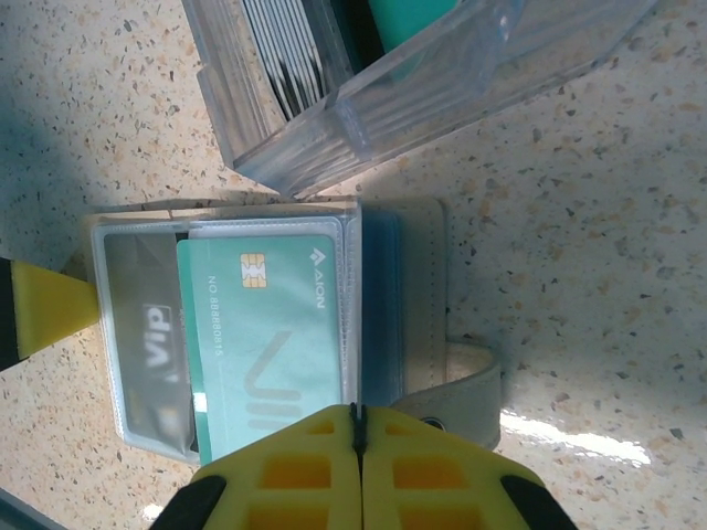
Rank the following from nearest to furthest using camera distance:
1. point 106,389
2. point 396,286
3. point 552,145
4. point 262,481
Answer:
point 262,481
point 552,145
point 396,286
point 106,389

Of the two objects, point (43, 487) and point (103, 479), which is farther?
point (43, 487)

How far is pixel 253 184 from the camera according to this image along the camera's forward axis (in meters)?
0.149

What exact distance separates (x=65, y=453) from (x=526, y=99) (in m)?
0.274

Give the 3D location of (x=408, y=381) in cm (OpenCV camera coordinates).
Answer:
(1.6, 3.4, 13.2)

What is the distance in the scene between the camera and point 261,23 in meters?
0.076

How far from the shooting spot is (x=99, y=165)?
182 millimetres

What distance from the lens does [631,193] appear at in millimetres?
101

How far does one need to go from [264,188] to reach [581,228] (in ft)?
0.319

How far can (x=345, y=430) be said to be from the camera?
0.078m

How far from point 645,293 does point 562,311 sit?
19 mm

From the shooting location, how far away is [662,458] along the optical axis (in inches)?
4.20

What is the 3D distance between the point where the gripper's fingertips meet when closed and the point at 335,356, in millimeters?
37

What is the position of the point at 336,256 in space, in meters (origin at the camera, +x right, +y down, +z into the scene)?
(-0.005, -0.004, 0.124)

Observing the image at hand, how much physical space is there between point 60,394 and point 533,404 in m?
0.231

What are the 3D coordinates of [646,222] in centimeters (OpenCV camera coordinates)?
(6.8, -1.1, 10.1)

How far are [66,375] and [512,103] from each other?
238 mm

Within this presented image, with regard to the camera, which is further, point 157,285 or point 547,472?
point 157,285

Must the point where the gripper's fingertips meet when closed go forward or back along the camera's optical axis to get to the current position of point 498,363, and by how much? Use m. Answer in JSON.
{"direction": "forward", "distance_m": 0.024}

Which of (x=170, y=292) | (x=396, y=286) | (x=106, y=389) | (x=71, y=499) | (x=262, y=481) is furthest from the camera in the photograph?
(x=71, y=499)

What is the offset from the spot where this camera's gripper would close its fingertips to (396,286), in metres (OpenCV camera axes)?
(0.011, -0.030, 0.035)

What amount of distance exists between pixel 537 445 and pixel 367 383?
0.051m

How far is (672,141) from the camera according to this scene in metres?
0.096

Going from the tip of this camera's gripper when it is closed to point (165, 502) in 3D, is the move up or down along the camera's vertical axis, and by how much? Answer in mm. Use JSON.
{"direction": "down", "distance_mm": 74}

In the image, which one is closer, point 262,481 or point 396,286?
point 262,481

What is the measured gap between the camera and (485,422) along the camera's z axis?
113 millimetres

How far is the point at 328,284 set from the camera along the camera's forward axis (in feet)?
0.412
